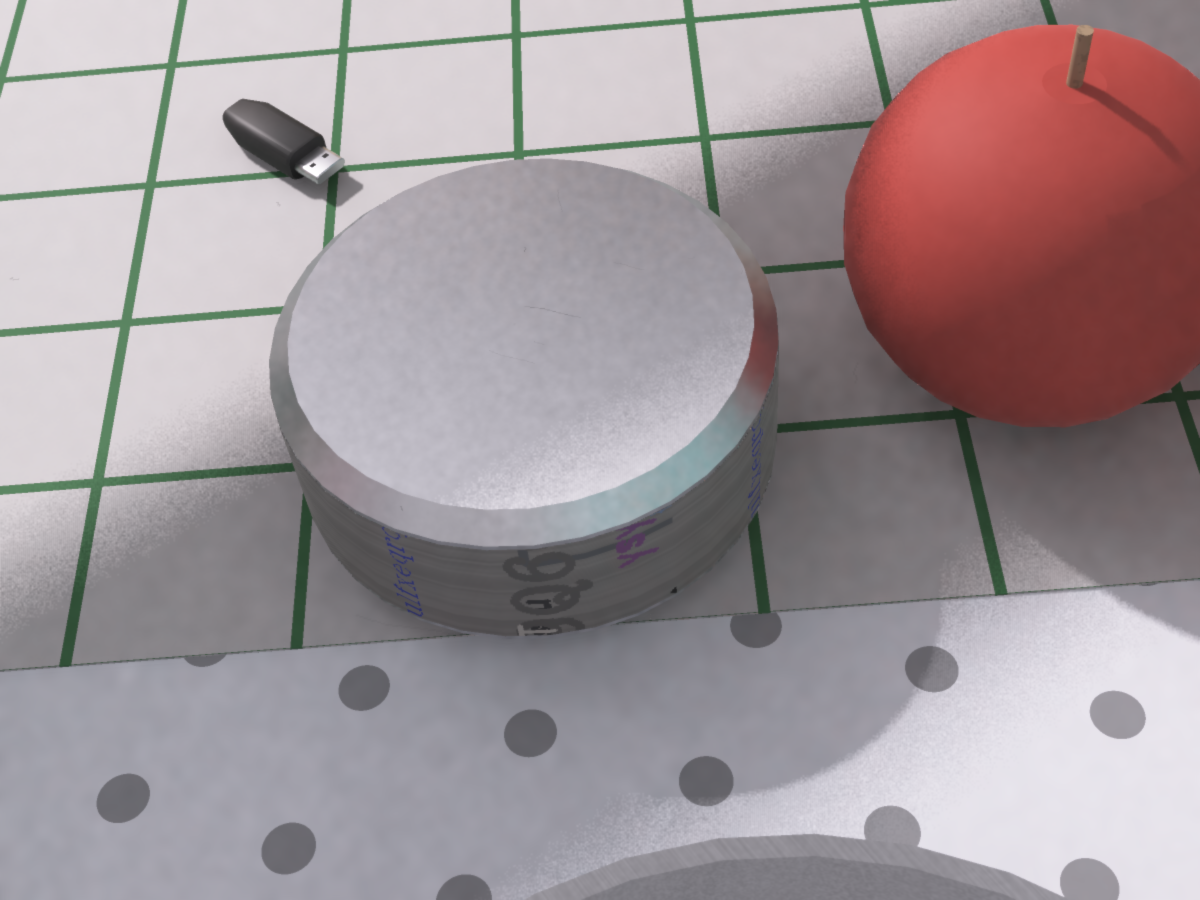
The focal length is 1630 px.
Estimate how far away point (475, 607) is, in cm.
26.1
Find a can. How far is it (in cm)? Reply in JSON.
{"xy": [530, 396], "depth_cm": 25.9}
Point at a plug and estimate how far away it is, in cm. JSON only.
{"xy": [281, 140], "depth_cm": 34.1}
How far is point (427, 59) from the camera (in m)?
0.366
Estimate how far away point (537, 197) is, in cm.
28.6
